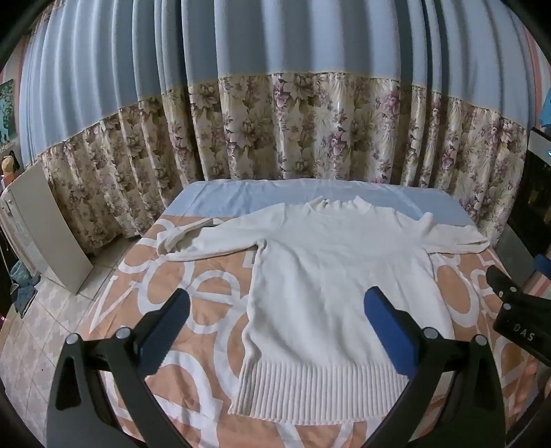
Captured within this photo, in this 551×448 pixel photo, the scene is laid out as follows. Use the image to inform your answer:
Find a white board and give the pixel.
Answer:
[45,234]

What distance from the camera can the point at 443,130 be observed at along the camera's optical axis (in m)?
0.645

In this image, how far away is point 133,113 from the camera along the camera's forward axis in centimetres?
77.7

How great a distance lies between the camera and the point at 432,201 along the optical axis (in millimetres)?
586

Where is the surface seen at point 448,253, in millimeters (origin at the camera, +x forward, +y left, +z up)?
(396, -429, -67)

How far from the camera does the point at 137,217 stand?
1206mm

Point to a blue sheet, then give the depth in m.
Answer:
(310, 196), 0.635 m

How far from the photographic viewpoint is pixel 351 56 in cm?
56.5

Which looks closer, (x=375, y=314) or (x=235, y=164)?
(x=375, y=314)

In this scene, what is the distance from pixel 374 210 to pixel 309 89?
1.893 ft

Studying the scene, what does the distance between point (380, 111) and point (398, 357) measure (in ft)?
2.910

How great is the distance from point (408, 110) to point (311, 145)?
0.487 m

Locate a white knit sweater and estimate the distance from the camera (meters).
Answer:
(327, 276), 0.382 meters

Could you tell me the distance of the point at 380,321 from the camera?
0.085 meters

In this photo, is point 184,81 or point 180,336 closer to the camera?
point 180,336

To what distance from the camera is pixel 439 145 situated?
0.687m

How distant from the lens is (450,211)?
1.763ft

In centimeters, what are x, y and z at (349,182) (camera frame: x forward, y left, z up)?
(70.3, -25.7, 15.4)

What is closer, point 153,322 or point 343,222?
point 153,322

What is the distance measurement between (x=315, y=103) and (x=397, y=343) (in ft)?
3.001
